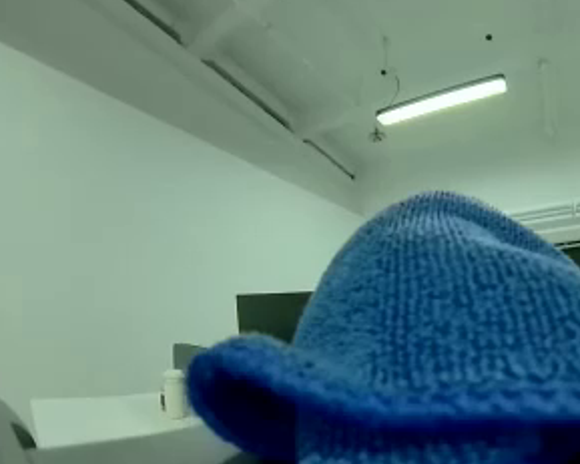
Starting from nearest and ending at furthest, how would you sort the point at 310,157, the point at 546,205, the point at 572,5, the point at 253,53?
the point at 572,5
the point at 546,205
the point at 253,53
the point at 310,157

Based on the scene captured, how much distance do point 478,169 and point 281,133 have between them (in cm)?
237.1

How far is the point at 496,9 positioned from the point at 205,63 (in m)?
2.712

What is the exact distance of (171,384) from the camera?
112.5cm

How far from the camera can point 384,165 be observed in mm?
4134

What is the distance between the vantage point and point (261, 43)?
109.58 inches

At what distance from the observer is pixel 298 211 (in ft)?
10.794

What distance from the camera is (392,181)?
3.988 meters

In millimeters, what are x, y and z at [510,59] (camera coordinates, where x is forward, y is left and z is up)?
(2022, -1831, 1635)

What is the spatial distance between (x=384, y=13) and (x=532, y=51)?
1.360 metres

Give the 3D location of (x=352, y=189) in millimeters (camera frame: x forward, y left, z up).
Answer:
(4402, -879, 622)

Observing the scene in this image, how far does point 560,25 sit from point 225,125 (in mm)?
3188

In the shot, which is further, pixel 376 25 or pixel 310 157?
pixel 310 157

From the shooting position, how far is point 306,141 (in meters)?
3.864

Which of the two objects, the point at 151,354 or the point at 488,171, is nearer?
the point at 151,354

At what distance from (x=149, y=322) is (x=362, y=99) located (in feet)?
8.764

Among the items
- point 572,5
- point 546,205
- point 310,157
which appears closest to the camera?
point 572,5

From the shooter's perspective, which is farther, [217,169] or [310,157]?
[310,157]

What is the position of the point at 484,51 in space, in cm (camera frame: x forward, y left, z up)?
(213.8, -161.7, 171.5)

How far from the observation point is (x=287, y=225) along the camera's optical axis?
3.151m

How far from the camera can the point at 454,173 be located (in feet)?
10.905

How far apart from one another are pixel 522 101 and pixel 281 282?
122.06 inches

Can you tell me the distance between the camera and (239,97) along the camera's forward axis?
123.64 inches
